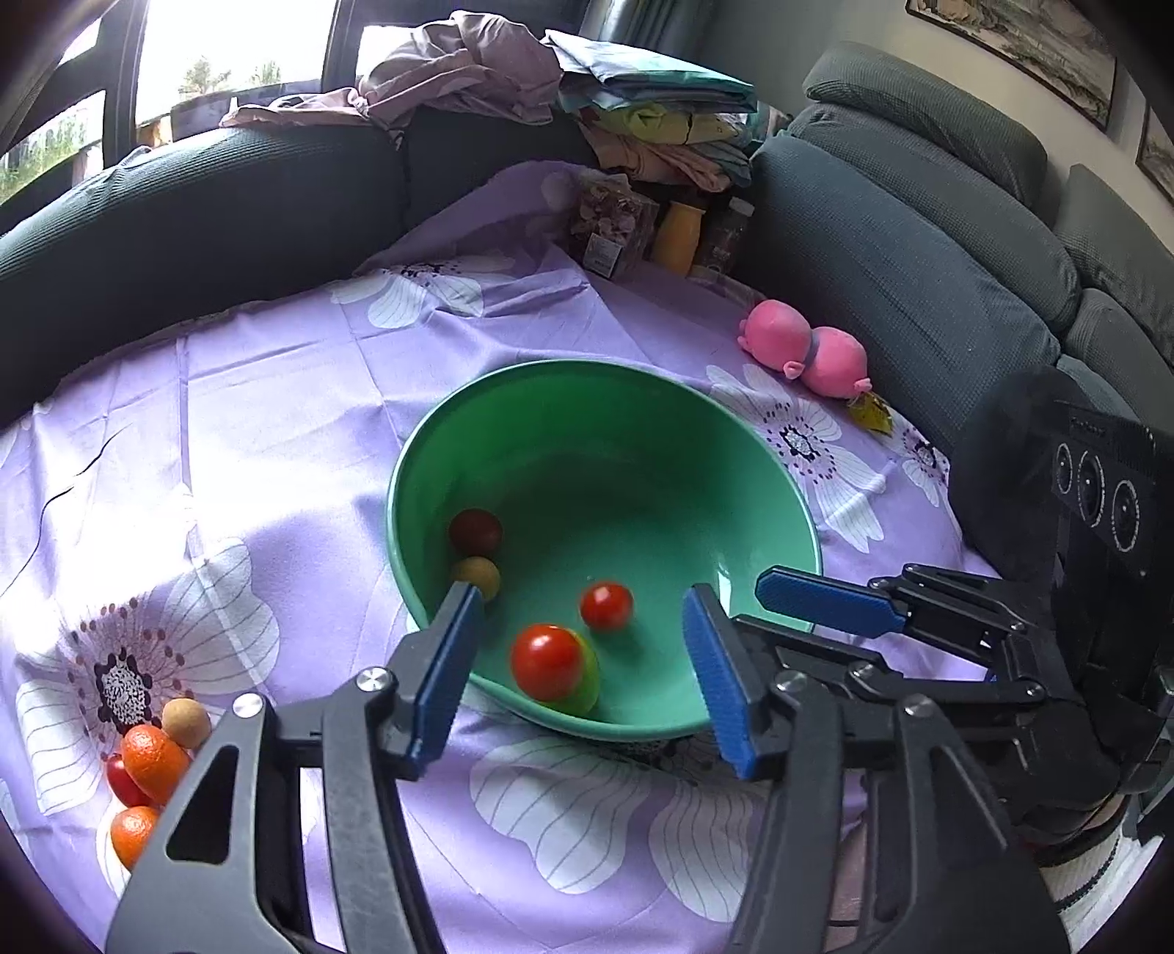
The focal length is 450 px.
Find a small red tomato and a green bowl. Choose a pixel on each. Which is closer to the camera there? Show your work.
Small red tomato: pixel (607, 605), depth ≈ 21.9 cm
Green bowl: pixel (587, 439), depth ≈ 28.2 cm
Depths: 21.9 < 28.2
Closer: small red tomato
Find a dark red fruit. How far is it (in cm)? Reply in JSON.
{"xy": [475, 531], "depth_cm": 23.0}
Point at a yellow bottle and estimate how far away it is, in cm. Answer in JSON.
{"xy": [678, 235], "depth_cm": 60.5}
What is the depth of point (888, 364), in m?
0.54
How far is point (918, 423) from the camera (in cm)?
52.9
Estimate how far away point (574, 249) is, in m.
0.54
